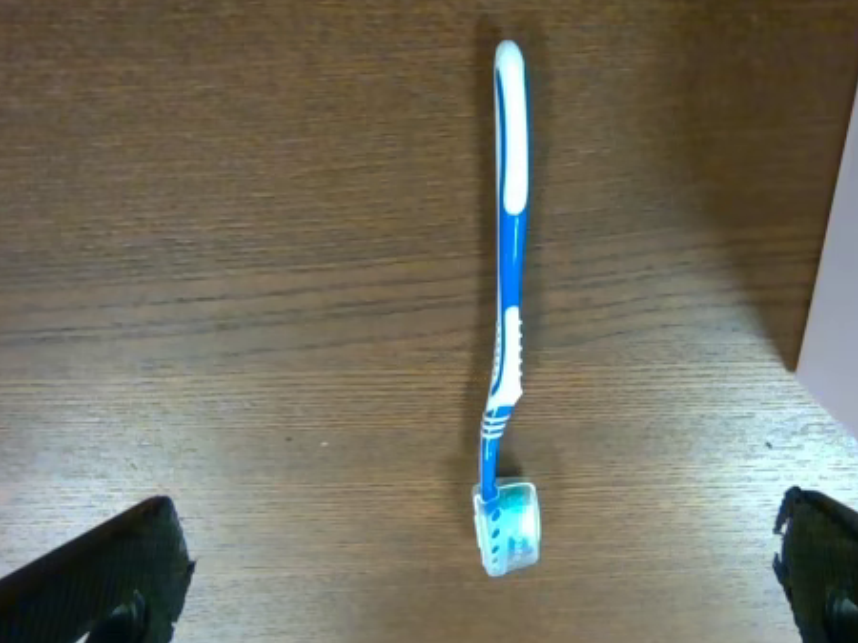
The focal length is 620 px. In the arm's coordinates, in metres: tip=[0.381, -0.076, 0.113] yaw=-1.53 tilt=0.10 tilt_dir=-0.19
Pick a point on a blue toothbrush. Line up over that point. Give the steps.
Blue toothbrush: at (508, 497)
Spot straight below the gripper: (479, 281)
Gap right in the image: about 0.012 m
Gap up in the image: about -0.083 m
Image right, in the arm's axes = (cos(yaw), sin(yaw)) = (cos(-1.53), sin(-1.53)) = (0.041, -0.999)
Image up, in the arm's axes = (-sin(yaw), cos(yaw)) = (0.999, 0.041)
Move = gap right * image right + gap up * image up = 0.012 * (0.041, -0.999) + (-0.083) * (0.999, 0.041) = (-0.082, -0.015) m
Target = tip + move = (0.381, -0.076) + (-0.082, -0.015) = (0.299, -0.091) m
Distance to move = sqrt((-0.082)^2 + (-0.015)^2) = 0.083 m
Lined up to begin with (within 0.02 m)? 0.083 >= 0.02, so no
